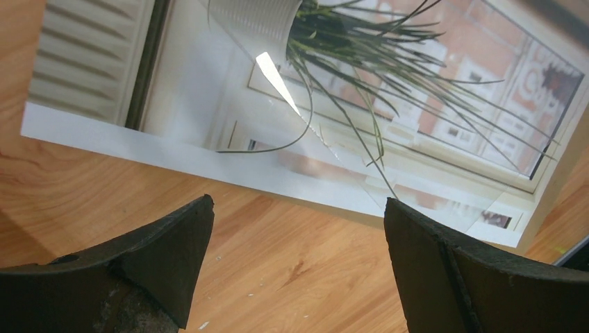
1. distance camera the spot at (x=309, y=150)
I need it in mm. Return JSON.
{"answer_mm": 192}
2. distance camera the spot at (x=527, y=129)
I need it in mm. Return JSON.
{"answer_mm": 254}
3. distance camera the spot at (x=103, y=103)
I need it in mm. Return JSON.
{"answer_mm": 148}
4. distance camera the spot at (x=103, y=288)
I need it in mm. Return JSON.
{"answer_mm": 66}
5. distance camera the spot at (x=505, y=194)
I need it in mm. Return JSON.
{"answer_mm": 269}
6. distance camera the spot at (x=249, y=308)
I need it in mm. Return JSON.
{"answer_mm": 216}
